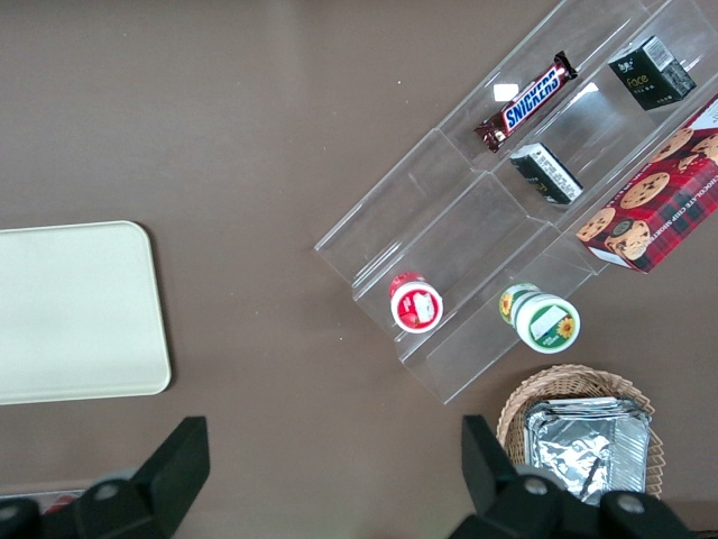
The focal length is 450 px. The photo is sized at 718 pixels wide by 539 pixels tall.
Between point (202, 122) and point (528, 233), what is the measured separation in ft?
1.515

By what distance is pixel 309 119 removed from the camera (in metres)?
0.588

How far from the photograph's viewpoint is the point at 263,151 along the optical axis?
1.956ft

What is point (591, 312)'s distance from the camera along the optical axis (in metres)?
0.625

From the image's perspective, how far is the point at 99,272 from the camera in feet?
2.068

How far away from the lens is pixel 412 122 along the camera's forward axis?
58.7 cm

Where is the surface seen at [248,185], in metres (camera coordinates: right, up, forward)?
(-0.160, 0.109, 0.606)

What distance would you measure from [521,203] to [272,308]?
375mm

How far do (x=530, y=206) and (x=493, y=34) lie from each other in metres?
0.223

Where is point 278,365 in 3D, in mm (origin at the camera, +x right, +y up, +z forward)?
(-127, -145, 650)

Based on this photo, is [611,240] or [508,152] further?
[508,152]

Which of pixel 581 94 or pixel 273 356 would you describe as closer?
pixel 581 94

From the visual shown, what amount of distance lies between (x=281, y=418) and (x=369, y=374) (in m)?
0.150

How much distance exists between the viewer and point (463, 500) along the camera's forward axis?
2.228ft

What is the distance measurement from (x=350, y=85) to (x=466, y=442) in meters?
0.535

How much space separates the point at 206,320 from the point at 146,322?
0.086 m

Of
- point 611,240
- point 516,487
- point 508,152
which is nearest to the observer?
point 516,487

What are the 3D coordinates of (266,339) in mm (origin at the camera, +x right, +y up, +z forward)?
(-144, -106, 644)

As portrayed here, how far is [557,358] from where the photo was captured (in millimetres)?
644

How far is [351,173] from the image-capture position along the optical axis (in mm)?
600

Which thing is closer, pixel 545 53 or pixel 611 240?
pixel 611 240

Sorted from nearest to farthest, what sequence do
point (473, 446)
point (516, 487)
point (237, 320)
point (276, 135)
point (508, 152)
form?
1. point (516, 487)
2. point (473, 446)
3. point (508, 152)
4. point (276, 135)
5. point (237, 320)

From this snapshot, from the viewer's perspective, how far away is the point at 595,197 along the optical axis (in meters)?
0.557
